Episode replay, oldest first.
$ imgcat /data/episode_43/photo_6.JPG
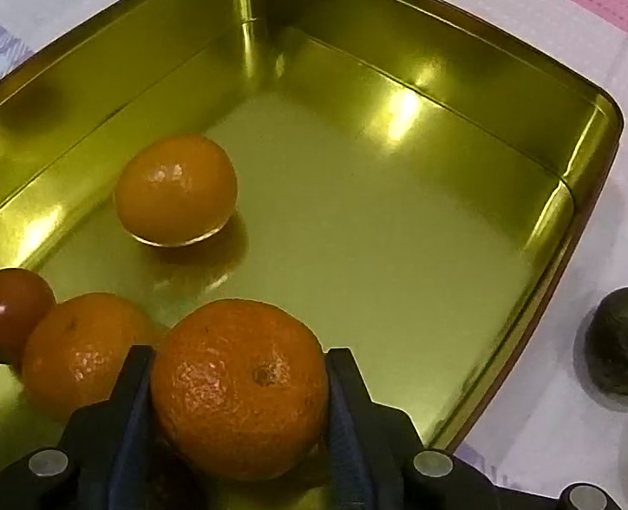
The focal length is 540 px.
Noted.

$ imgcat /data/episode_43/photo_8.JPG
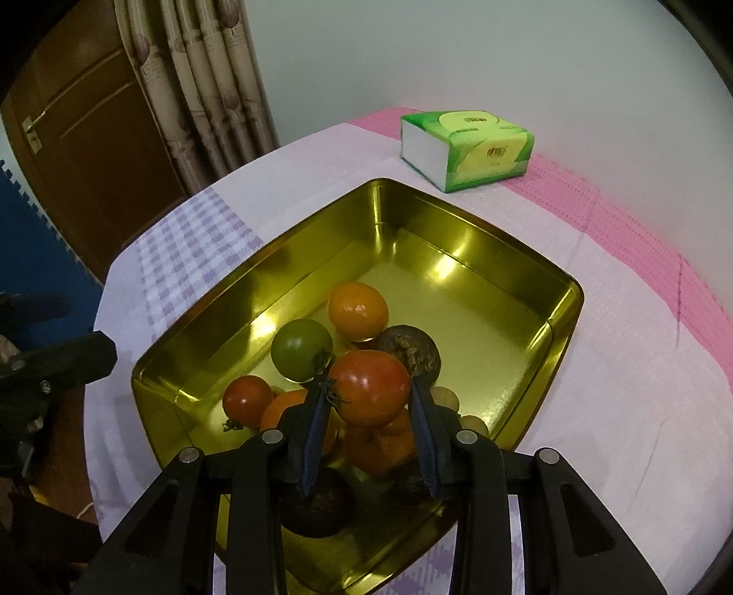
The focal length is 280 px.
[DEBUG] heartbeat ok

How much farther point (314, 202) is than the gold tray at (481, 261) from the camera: 3.2 inches.
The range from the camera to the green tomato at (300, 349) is 5.9 inches.
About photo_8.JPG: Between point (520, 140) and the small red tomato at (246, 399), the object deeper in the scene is point (520, 140).
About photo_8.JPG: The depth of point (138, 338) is 7.8 inches.
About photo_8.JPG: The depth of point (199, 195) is 12.7 inches.
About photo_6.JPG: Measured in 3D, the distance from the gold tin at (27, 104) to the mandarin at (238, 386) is 5.5 inches.
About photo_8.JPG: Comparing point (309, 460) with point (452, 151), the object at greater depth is point (452, 151).
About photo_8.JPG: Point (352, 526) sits 4.7 inches from the camera.
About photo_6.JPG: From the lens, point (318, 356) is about 4.4 inches away.
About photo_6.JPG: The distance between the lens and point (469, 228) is 7.3 inches.
